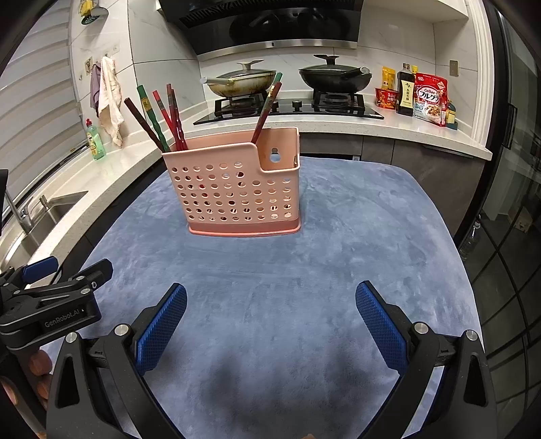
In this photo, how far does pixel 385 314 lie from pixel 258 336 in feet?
0.534

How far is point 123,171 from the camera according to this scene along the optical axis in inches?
18.87

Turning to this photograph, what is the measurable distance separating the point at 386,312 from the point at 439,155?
32.56 inches

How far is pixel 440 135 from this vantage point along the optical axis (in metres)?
0.536

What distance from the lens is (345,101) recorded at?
0.761 metres

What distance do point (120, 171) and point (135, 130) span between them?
342 millimetres

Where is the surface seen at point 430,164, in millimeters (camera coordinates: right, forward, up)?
(612, 611, 240)

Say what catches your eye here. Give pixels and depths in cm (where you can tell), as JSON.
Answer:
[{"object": "stove", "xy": [290, 108]}, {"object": "counter", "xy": [422, 132], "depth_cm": 54.1}, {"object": "blue mat", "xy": [304, 270], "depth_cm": 26.7}, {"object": "utensil holder", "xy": [237, 189], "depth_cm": 27.0}]

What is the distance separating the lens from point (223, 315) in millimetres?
227

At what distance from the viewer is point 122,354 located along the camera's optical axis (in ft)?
0.168

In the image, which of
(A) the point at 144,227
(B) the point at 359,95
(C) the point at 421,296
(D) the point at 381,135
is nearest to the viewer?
(C) the point at 421,296

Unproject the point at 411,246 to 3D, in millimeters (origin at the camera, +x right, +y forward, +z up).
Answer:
(217, 273, -30)

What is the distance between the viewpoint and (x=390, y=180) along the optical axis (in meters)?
0.418

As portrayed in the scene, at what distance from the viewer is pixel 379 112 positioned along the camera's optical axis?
28.70 inches

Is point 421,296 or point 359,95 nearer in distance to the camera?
point 421,296

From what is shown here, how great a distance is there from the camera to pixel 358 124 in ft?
1.899

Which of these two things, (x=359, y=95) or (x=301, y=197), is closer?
(x=301, y=197)

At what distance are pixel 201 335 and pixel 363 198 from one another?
1.165 feet
